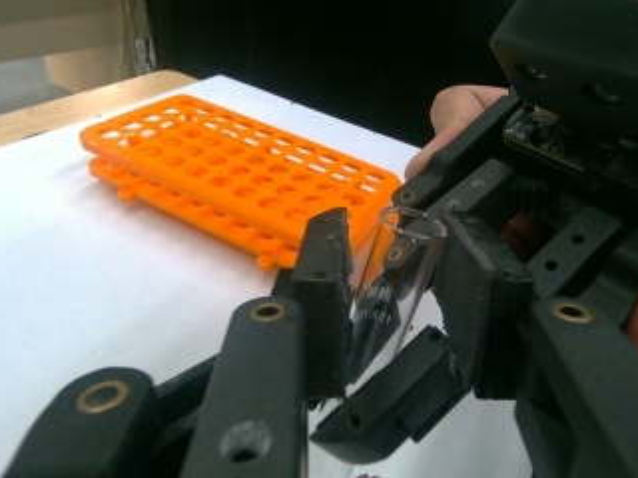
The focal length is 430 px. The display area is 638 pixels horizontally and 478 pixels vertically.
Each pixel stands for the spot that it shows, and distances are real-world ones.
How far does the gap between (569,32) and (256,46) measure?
4.496ft

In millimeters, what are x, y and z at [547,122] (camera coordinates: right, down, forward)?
(67, -34, 121)

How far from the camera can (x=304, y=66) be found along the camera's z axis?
1255mm

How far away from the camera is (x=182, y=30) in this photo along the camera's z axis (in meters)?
1.365

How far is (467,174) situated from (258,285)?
0.210 metres

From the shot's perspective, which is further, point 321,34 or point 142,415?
point 321,34

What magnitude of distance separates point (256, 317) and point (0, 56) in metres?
1.771

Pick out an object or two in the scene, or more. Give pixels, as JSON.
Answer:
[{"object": "glass tube", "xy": [393, 273]}]

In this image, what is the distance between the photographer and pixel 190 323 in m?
0.286

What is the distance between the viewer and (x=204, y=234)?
0.354m

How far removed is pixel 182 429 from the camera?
0.065m

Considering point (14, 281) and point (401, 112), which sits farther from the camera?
point (401, 112)

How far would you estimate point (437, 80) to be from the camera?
104.1 centimetres

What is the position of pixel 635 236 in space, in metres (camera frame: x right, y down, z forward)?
(0.073, -0.001, 0.095)

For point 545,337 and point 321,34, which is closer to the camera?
point 545,337

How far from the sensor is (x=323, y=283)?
77 millimetres

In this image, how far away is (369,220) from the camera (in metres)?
0.322

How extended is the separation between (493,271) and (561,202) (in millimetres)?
65
